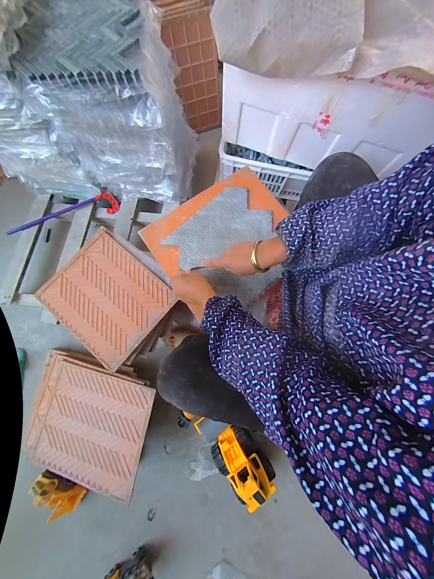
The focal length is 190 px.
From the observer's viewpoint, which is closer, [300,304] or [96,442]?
[300,304]

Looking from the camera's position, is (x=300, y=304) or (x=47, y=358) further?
(x=47, y=358)

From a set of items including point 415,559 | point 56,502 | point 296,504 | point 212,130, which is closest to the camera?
point 415,559

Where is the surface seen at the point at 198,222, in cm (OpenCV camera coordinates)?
(-4.7, -16.9, 48.3)

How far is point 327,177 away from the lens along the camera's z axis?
401 millimetres

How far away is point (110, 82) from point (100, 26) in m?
0.122

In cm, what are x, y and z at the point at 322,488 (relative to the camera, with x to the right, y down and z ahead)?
(8.7, 16.5, 15.8)

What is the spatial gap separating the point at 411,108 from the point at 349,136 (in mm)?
106

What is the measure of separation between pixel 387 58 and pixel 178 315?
784 mm

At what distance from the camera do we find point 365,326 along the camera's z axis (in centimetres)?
18.2

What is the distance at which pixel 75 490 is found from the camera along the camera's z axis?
541 millimetres

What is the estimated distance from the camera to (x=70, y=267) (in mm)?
578

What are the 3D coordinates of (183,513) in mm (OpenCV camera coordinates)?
(-92, 622, 529)

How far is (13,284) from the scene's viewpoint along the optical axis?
63.7 centimetres

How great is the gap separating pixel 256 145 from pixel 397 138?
33.8 cm

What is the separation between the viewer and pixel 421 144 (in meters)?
0.429

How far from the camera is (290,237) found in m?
0.307

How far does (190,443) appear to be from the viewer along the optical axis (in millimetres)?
602

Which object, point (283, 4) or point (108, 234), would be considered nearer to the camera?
point (283, 4)

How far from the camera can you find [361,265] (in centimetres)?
22.4

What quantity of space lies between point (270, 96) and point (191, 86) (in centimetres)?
47.1

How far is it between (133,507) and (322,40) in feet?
3.751

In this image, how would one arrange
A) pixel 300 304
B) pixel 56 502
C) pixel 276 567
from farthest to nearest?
pixel 56 502
pixel 276 567
pixel 300 304
